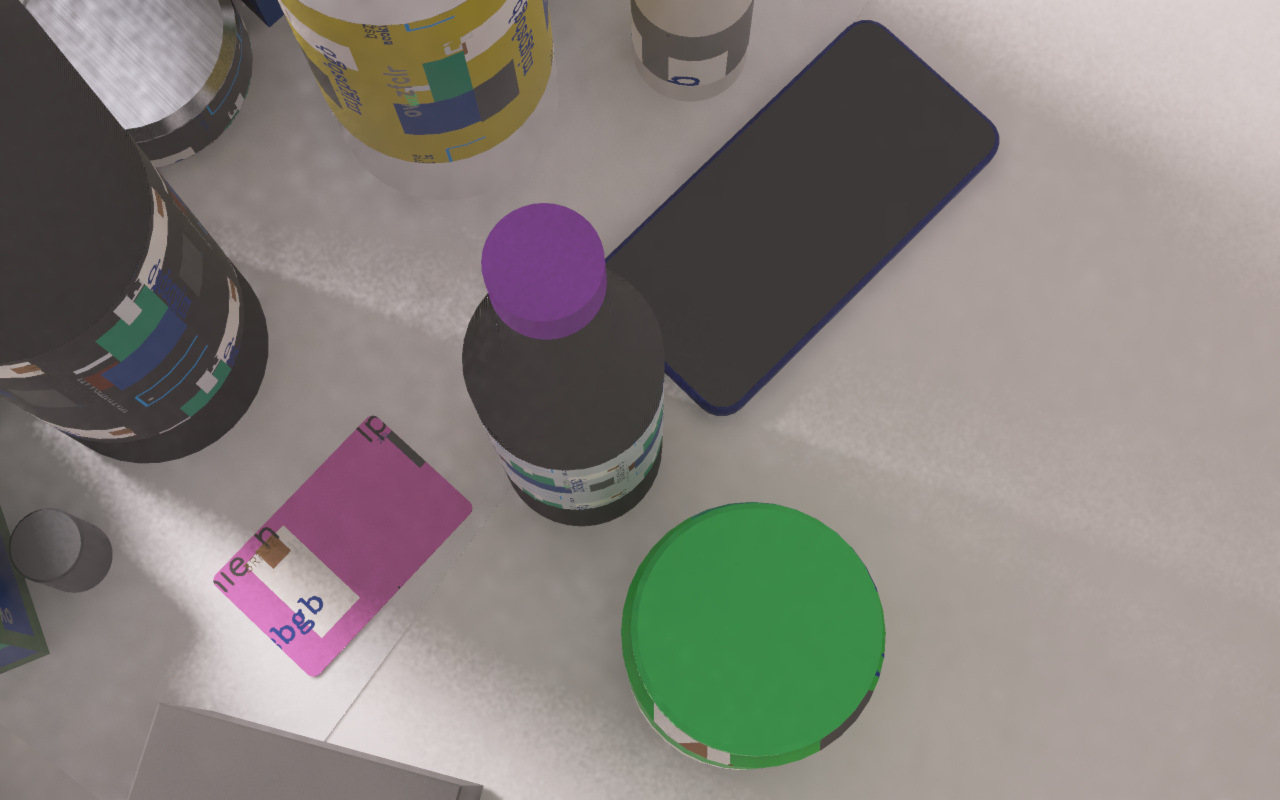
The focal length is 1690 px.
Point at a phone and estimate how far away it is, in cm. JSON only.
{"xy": [801, 212], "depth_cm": 64.4}
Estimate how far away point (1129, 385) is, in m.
0.637
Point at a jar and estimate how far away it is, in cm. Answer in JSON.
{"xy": [752, 636], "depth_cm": 50.6}
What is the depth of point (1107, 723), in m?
0.609
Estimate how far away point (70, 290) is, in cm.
45.9
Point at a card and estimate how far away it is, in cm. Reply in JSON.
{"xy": [342, 545], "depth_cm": 62.5}
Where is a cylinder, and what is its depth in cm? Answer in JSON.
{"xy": [60, 550], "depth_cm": 59.2}
